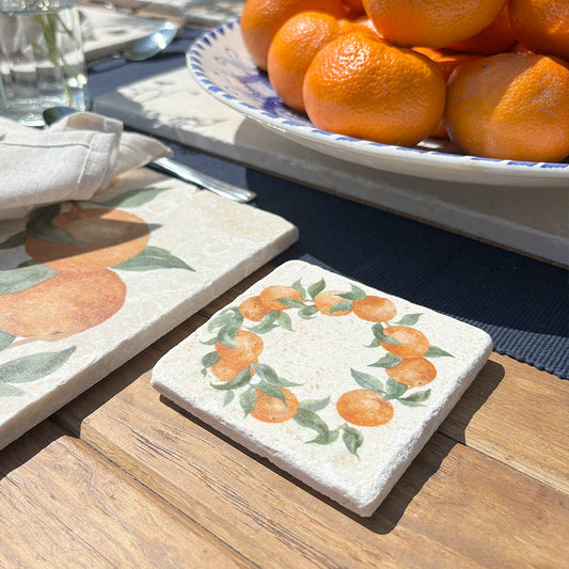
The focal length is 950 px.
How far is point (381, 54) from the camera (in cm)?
41.7
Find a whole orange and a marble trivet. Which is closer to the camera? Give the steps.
Whole orange: at (374, 91), depth ≈ 41.7 cm
Marble trivet: at (325, 379), depth ≈ 35.5 cm
Compare the depths: 35.5 < 41.7
Closer to the camera: marble trivet
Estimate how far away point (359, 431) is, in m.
0.337
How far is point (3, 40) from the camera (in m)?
0.551
